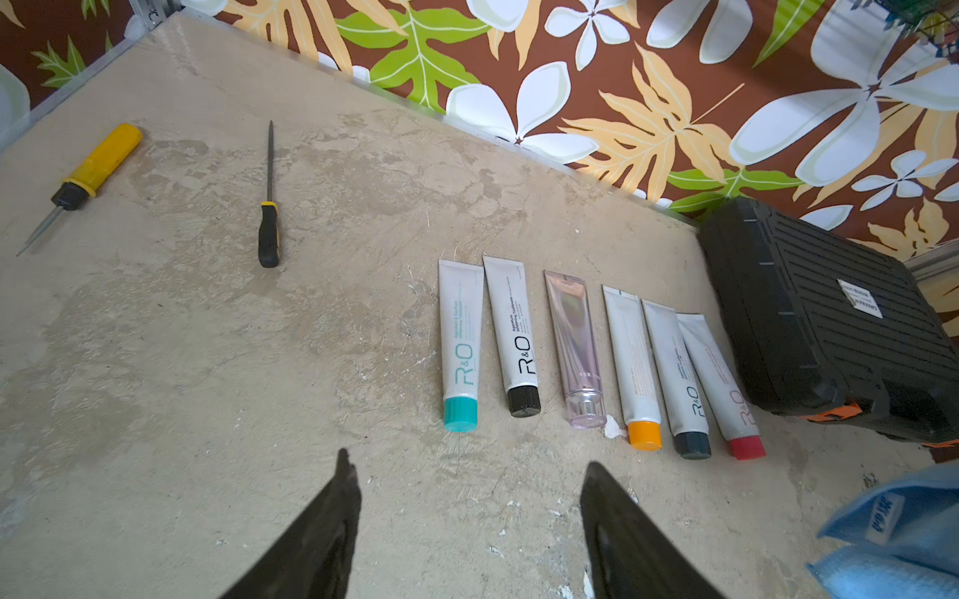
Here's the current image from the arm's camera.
Q: Is the white plastic toothpaste tube at (730,408) inside 800 mm of the manipulator's finger tips?
(A) Yes
(B) No
A: A
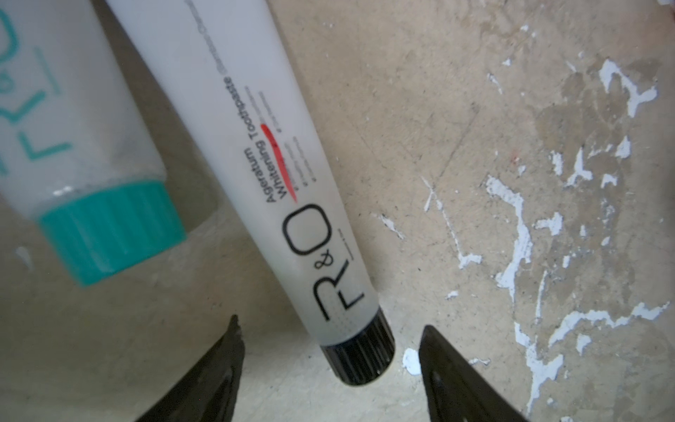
Q: Is the white toothpaste tube at (209,46) inside 60 mm of the manipulator's finger tips?
(A) No
(B) Yes
A: A
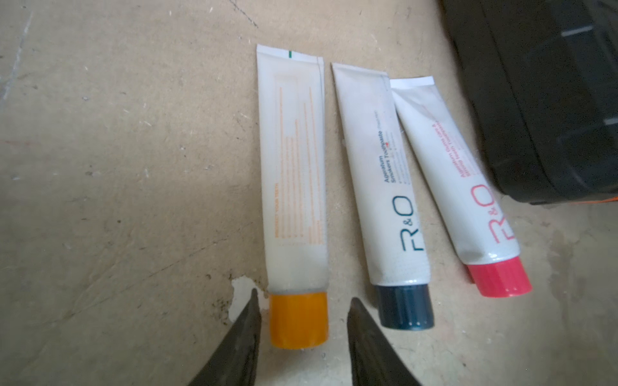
Q: Is the white toothpaste tube at (486,244) inside 150 mm of the manipulator's finger tips?
(A) No
(B) Yes
A: B
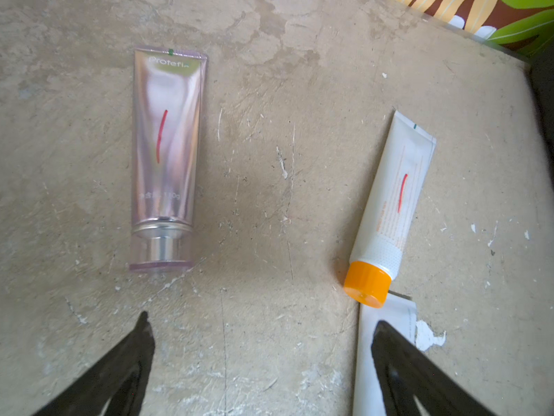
Q: Is the dark-capped toothpaste tube at (170,71) inside 80 mm of the manipulator's finger tips?
(A) No
(B) Yes
A: A
